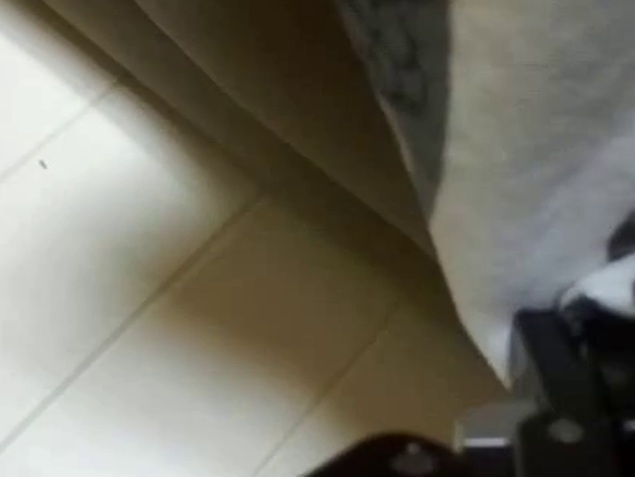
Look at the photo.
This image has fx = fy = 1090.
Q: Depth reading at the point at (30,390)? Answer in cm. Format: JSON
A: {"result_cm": 44.8}
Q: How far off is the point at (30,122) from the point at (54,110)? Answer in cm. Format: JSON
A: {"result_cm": 1.2}
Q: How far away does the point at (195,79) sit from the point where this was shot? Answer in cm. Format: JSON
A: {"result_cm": 46.7}
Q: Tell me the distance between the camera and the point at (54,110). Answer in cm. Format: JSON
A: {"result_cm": 50.1}
